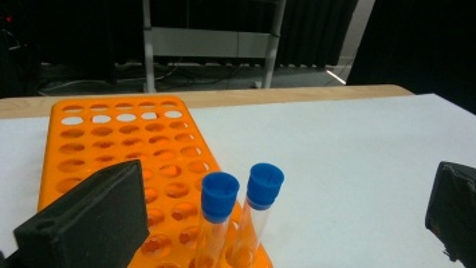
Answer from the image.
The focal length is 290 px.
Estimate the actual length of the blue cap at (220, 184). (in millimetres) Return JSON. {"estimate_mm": 23}
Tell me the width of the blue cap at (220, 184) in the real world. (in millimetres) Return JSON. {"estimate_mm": 14}
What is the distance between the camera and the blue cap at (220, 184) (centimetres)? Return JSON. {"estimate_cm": 12.8}
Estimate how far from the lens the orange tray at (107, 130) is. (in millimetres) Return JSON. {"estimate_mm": 262}
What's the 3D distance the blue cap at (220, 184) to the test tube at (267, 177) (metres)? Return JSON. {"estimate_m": 0.024}
